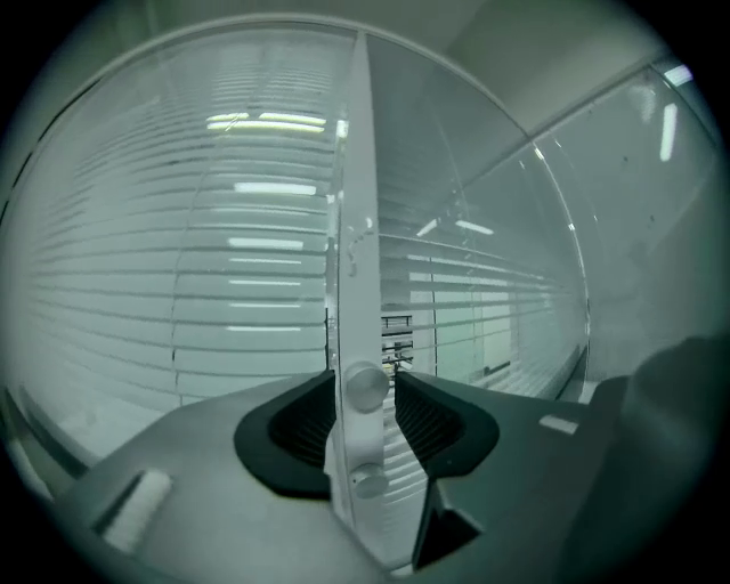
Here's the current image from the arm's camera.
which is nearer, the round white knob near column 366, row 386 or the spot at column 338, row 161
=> The round white knob near column 366, row 386.
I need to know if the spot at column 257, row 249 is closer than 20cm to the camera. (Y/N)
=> Y.
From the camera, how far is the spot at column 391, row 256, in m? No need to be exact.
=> ~0.17m.
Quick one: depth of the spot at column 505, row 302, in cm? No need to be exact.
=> ~23cm.
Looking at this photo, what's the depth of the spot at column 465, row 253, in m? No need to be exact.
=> ~0.21m.
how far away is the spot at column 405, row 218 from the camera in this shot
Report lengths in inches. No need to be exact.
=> ~7in.
